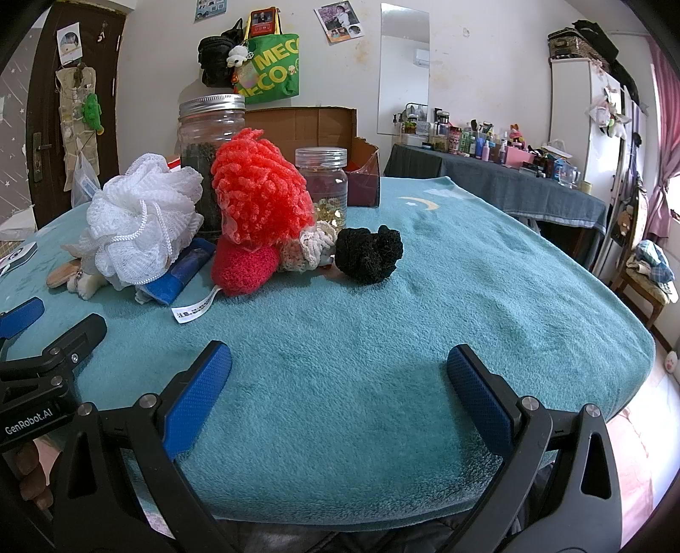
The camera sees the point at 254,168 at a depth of 4.7 in.
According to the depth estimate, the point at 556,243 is 47.3 in from the camera.
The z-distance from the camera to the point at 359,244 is 5.9 in.
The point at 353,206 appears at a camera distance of 12.4 in.
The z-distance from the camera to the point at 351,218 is 10.9 in.
